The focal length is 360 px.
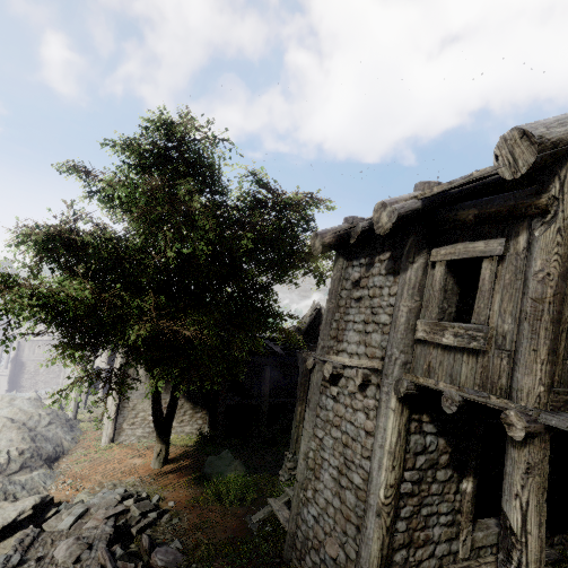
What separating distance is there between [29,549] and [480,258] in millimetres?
11135

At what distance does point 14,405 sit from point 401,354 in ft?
72.7

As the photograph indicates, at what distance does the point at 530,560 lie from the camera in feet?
11.9

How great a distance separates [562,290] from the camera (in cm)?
416

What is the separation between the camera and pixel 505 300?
464cm

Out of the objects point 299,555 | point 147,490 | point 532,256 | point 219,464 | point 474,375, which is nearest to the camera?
point 532,256

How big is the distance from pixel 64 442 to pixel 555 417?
2076 cm

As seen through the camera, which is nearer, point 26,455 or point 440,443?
point 440,443

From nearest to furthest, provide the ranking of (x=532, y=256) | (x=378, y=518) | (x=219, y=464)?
(x=532, y=256), (x=378, y=518), (x=219, y=464)

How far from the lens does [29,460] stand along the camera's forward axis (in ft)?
47.3

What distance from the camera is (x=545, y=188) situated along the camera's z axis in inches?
173

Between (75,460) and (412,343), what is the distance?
16827 millimetres

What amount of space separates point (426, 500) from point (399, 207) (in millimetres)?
4993

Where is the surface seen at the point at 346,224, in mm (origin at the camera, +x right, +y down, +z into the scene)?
(1506, -1383, 8683)

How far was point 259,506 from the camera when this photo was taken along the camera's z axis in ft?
35.5

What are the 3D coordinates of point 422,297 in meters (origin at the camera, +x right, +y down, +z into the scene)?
(2.38, 0.25, 6.07)

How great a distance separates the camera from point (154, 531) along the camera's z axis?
9.75 meters

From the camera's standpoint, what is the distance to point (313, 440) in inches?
314

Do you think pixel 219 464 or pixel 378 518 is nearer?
pixel 378 518

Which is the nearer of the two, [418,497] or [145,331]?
[418,497]

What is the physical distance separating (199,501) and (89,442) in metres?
10.8

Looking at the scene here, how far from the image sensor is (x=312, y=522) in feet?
23.8

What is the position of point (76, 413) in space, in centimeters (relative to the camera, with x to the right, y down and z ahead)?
(-1265, 804, 2206)
